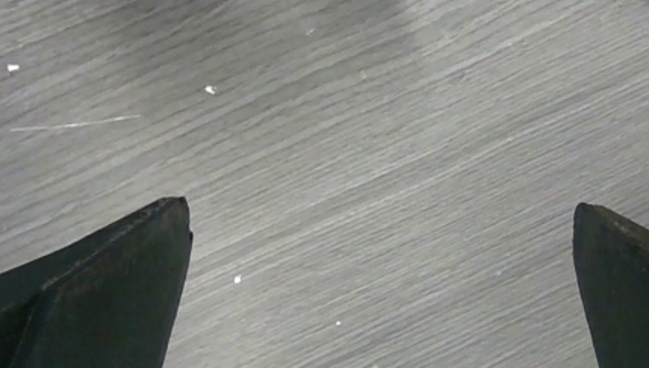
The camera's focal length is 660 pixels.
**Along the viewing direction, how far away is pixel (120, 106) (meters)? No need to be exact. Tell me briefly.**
0.21 meters or so.

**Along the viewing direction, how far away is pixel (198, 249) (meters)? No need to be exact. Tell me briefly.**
0.24 meters or so.

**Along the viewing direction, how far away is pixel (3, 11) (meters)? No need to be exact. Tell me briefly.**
0.19 meters or so.

